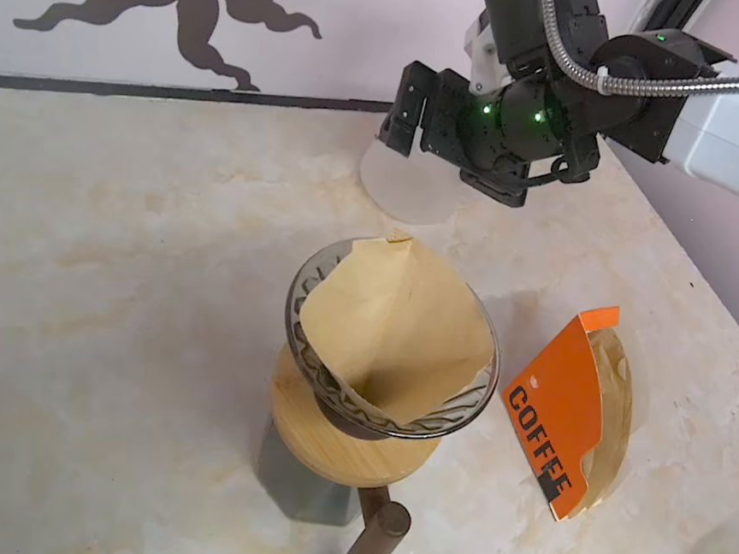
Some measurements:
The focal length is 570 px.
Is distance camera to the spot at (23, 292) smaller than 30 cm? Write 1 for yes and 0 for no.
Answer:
0
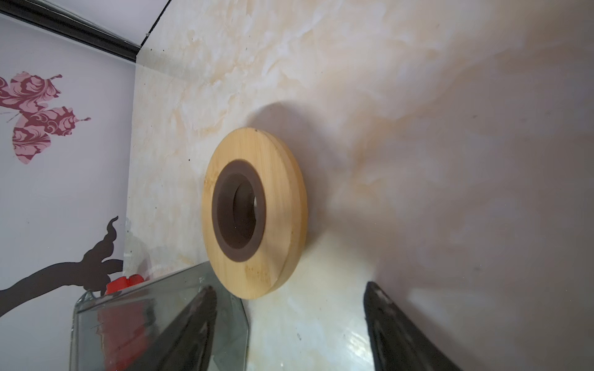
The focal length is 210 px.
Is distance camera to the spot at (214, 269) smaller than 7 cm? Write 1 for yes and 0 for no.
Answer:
0
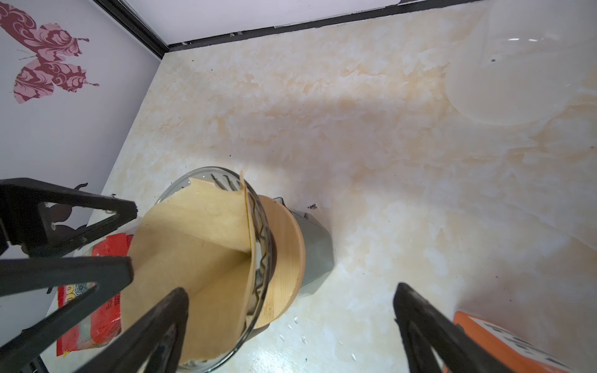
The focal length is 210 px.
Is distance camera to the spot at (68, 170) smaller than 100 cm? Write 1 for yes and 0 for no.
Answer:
1
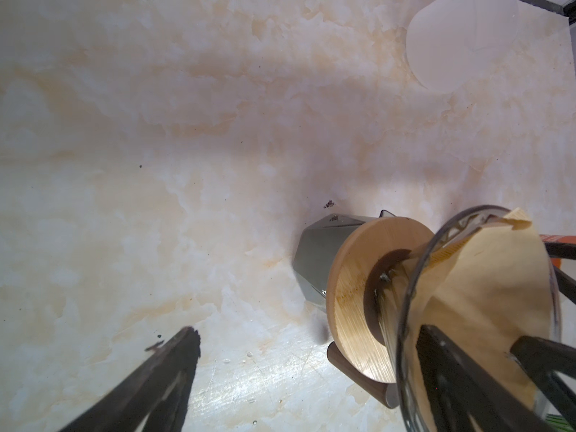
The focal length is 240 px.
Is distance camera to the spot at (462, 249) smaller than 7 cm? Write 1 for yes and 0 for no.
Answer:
0
